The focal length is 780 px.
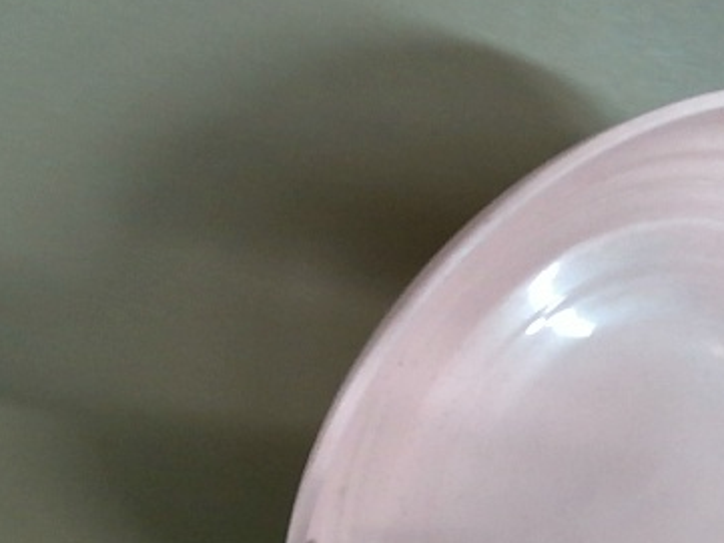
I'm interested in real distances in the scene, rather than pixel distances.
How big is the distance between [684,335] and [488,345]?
5.2 cm

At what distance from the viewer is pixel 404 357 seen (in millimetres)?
164

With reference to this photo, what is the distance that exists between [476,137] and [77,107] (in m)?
0.11

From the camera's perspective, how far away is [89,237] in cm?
22.1

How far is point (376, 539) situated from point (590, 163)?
0.09 m

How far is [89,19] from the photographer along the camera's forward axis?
8.07 inches

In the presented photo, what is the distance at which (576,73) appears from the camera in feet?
0.77

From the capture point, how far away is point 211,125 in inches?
8.61

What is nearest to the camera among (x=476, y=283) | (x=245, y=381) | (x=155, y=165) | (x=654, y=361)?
(x=476, y=283)

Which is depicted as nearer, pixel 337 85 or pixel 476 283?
pixel 476 283

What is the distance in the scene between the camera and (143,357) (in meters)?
0.23

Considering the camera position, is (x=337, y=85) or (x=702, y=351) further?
(x=337, y=85)

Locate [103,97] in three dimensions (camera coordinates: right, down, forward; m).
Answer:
(-0.070, -0.047, 0.211)

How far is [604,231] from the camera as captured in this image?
0.561 ft

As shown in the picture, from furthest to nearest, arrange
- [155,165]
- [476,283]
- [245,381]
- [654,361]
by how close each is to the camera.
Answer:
[245,381] > [155,165] > [654,361] > [476,283]

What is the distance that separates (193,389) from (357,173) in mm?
84

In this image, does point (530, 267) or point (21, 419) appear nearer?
point (530, 267)

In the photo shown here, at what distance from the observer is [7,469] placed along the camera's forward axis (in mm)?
237

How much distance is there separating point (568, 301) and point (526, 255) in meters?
0.02

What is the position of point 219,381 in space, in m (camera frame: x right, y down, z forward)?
(-0.045, 0.035, 0.241)

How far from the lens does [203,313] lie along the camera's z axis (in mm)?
234

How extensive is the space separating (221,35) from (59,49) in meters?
0.04

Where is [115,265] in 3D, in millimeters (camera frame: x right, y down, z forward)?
(-72, -2, 225)
